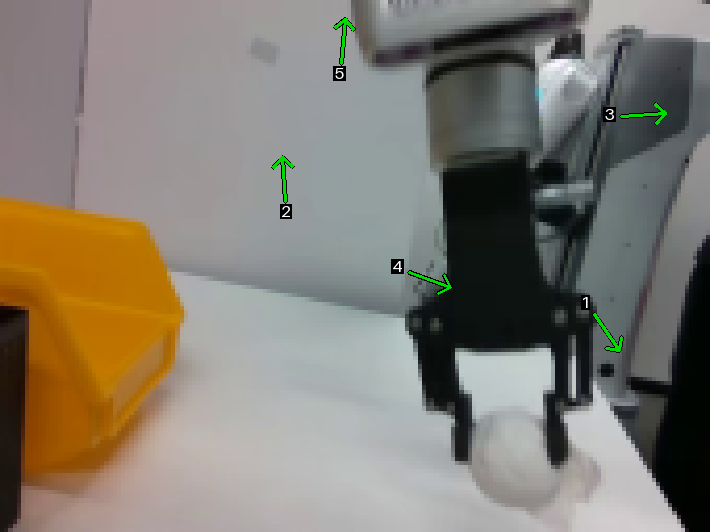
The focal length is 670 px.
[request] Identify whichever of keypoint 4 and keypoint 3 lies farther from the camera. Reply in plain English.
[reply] Between keypoint 4 and keypoint 3, the object deeper in the scene is keypoint 3.
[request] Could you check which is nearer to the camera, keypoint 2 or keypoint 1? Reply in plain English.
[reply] Out of keypoint 2 and keypoint 1, closest to the camera is keypoint 2.
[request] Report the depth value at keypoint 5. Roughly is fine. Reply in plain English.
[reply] The camera sees keypoint 5 at a depth of 29 inches.
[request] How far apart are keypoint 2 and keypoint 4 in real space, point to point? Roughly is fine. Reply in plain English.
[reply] The straight-line distance between keypoint 2 and keypoint 4 is 19 inches.
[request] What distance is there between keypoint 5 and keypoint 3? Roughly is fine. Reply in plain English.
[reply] The estimated distance from keypoint 3 to keypoint 5 is 57 inches.
